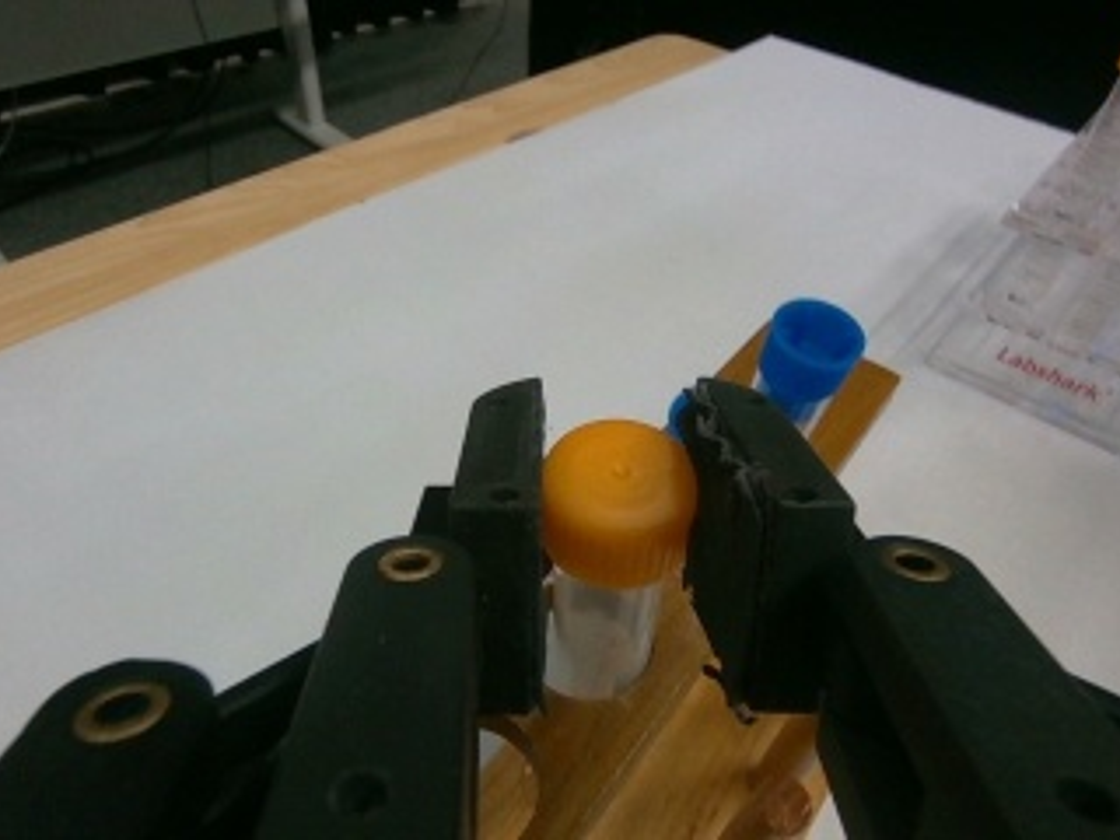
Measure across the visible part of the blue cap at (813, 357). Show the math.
Actual size ≈ 1.4 cm
Endpoints: (768, 343), (848, 369)
Apparent size = √((848 - 768)² + (369 - 343)²) = 84 px
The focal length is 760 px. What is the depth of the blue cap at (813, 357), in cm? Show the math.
Depth = focal length × actual size / apparent size = 760 × 1.4 / 84 = 12.7 cm
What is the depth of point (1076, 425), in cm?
29.4
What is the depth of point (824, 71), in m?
0.56
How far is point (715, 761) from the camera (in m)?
0.18
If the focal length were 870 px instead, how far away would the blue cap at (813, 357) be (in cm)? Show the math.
Depth = focal length × actual size / apparent size = 870 × 1.4 / 84 = 14.5 cm
